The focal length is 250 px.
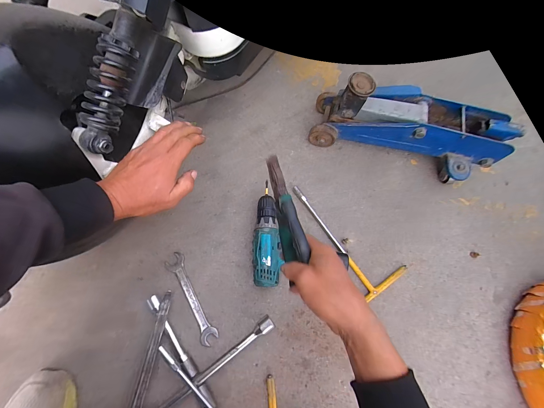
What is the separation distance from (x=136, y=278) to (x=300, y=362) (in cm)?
37.1

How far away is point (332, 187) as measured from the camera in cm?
58.6

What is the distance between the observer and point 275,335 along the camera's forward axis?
495 millimetres

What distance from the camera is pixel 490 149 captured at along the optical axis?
502 millimetres

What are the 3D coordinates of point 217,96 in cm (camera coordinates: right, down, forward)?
(-14.2, -27.6, 64.9)

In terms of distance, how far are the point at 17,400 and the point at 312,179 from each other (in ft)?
2.20

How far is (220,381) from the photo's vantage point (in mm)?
468

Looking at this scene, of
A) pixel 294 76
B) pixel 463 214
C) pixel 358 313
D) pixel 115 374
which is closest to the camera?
pixel 358 313

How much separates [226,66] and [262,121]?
0.18 m

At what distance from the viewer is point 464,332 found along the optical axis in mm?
497

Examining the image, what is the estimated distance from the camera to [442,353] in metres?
0.49

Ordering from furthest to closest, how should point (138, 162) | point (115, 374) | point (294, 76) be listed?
1. point (294, 76)
2. point (115, 374)
3. point (138, 162)

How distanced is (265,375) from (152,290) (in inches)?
10.96

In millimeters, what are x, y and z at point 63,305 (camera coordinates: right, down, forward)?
(-420, 205, 507)

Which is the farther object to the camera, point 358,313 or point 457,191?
point 457,191

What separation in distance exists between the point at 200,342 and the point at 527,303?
62.9 cm

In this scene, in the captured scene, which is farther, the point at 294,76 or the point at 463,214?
the point at 294,76

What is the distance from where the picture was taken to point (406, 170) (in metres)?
0.59

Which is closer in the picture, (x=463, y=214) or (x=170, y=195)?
(x=170, y=195)

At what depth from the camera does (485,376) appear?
0.47 meters

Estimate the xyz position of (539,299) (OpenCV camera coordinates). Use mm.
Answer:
(492, 175, 463)

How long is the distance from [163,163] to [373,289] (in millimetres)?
450

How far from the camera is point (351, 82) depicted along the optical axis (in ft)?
1.57
